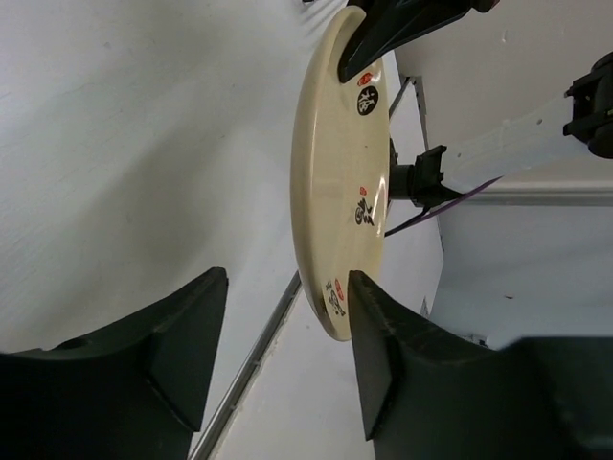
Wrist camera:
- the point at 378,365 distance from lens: 8.2cm
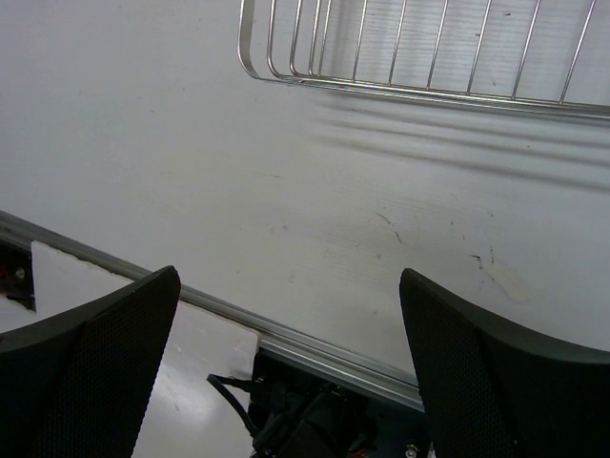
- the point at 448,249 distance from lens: 32.1cm
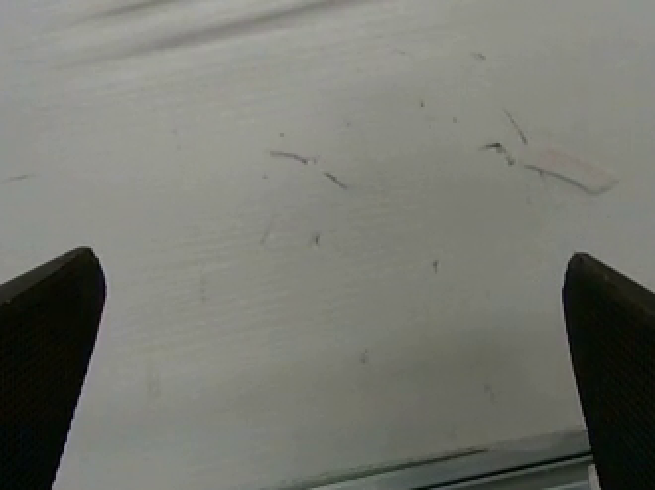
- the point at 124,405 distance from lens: 34.8cm
